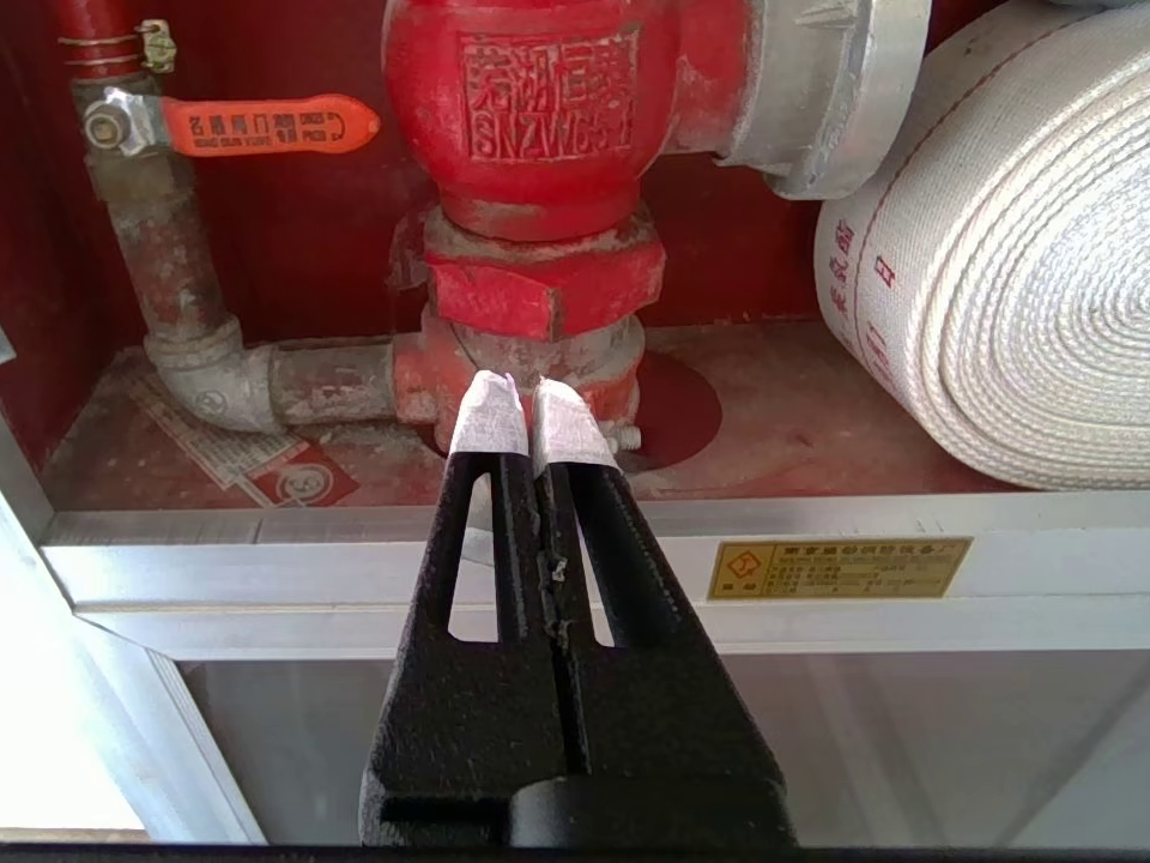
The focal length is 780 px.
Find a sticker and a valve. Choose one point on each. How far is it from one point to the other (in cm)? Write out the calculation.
Sticker: at (857, 567), depth ≈ 29.1 cm
Valve: at (325, 124), depth ≈ 24.2 cm
Gap across the image ≈ 24.1 cm
Depth gap = 29.1 − 24.2 = 4.9 cm
Distance = √(gap across the image² + depth gap²) = √(24.1² + 4.9²) = 24.6 cm
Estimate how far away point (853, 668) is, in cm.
33.4
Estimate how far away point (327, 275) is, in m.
0.406
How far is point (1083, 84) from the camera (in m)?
0.225
